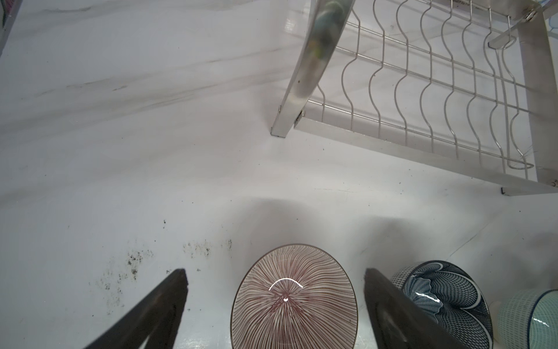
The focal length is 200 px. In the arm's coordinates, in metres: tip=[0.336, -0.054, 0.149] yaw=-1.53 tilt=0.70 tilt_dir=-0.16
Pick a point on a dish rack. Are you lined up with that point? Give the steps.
Dish rack: pixel (444, 97)
Spot straight below the gripper: (254, 243)
Gap right in the image ~ 0.303 m
Gap up in the image ~ 0.204 m
Image right, in the arm's axes = (cos(yaw), sin(yaw)) = (cos(-1.53), sin(-1.53)) = (0.041, -0.999)
Image up, in the arm's axes = (-sin(yaw), cos(yaw)) = (0.999, 0.041)
Move = gap right * image right + gap up * image up = 0.303 * (0.041, -0.999) + 0.204 * (0.999, 0.041) = (0.216, -0.294) m
Goal = tip + move = (0.336, -0.054) + (0.216, -0.294) = (0.552, -0.348) m
Length of the move = sqrt(0.216**2 + (-0.294)**2) = 0.365 m
Lined up (within 0.02 m)? 0.365 >= 0.02, so no
